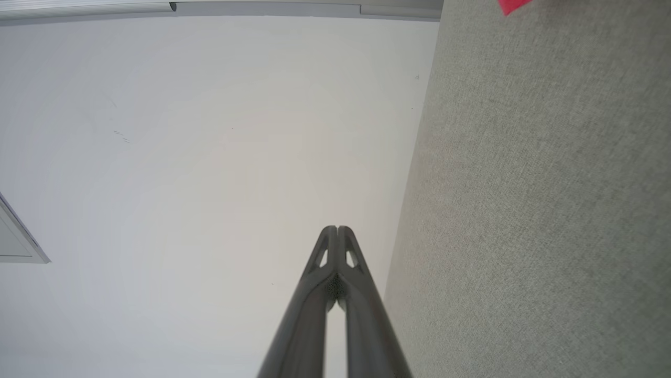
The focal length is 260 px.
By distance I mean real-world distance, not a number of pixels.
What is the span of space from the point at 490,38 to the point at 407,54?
314mm

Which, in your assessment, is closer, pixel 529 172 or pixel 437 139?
pixel 529 172

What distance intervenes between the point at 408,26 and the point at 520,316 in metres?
0.491

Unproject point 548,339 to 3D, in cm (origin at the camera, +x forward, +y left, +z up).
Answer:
(14.9, -12.9, -9.1)

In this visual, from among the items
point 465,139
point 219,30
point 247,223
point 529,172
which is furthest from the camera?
point 247,223

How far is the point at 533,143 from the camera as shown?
16.2cm

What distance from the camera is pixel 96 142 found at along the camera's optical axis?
0.517 metres

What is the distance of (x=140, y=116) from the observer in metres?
0.501

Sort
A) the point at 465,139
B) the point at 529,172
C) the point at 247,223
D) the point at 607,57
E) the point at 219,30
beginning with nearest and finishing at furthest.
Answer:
the point at 607,57 → the point at 529,172 → the point at 465,139 → the point at 219,30 → the point at 247,223

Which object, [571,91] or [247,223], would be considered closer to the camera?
[571,91]

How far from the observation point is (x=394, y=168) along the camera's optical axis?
58.5 cm

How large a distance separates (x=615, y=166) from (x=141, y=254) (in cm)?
82.2

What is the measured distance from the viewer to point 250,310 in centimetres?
73.8

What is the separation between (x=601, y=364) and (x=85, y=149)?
0.784 metres

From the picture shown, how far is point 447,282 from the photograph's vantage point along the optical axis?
26.5cm

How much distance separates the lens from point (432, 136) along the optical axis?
1.037 feet

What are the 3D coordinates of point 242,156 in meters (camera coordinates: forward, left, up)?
(0.552, 0.195, 0.069)

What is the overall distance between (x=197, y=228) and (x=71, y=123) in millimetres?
326

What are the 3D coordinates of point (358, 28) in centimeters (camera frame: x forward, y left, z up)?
(46.9, -4.6, 29.6)

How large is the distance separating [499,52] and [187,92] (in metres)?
0.510

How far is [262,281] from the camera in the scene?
69.9 centimetres

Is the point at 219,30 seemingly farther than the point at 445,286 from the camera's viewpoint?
Yes

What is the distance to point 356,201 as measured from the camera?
0.616m
